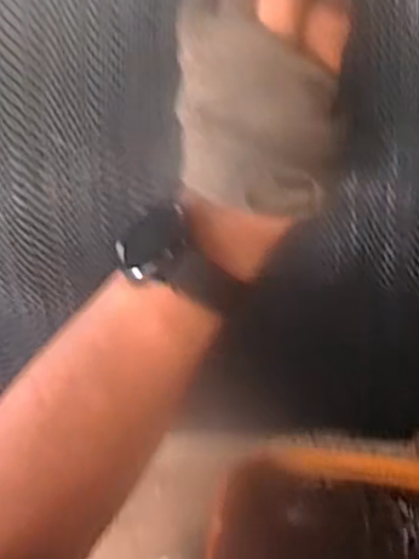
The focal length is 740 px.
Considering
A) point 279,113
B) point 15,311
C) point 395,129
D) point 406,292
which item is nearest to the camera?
point 279,113

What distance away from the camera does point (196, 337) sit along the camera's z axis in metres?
0.40

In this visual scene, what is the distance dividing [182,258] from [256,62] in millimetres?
107

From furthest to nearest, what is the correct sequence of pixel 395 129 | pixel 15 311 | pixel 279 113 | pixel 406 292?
pixel 15 311 → pixel 406 292 → pixel 395 129 → pixel 279 113

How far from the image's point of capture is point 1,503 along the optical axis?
36.8 cm

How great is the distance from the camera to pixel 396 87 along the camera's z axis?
424 mm

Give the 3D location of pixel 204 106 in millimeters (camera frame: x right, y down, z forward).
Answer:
(-3, -91, 383)

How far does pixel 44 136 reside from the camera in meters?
0.46

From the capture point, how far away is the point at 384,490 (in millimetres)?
572

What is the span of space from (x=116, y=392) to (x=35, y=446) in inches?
1.77

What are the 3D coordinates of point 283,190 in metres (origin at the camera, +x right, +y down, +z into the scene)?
(0.039, -0.046, 0.380)

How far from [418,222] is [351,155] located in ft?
0.20

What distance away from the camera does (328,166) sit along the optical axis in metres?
0.38

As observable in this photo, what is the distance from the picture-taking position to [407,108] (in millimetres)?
426

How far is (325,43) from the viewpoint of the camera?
36.2 cm

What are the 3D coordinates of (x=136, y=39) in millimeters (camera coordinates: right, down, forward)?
(-45, -147, 446)

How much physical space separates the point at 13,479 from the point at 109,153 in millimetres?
198

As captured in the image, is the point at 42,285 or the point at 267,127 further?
the point at 42,285

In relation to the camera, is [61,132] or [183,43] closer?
[183,43]

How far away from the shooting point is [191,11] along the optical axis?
37.8cm

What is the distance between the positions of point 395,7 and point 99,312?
24.5cm

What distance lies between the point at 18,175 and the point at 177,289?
0.498 ft
